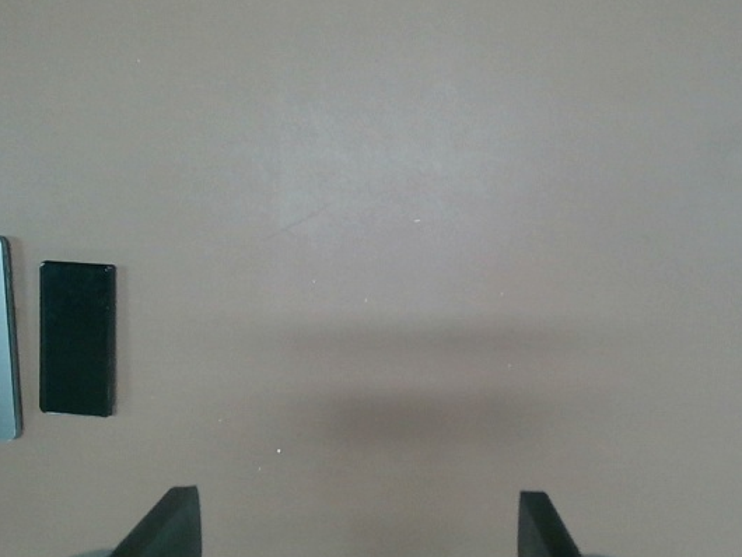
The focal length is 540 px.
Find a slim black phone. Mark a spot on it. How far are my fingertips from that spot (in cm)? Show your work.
Where the fingertips would meet: at (365, 503), depth ≈ 16.4 cm
Slim black phone: at (76, 290), depth ≈ 53.8 cm
Ahead = object depth - fingertip depth = 53.8 - 16.4 = 37.4 cm
Right of the fingertips ≈ -31.4 cm
Down from the fingertips ≈ -7.5 cm
Distance = sqrt(ahead^2 + right^2 + down^2) = sqrt(37.4^2 + (-31.4)^2 + (-7.5)^2) = 49.4 cm
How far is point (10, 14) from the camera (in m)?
0.512
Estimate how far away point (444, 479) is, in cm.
57.5
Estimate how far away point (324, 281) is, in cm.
54.7
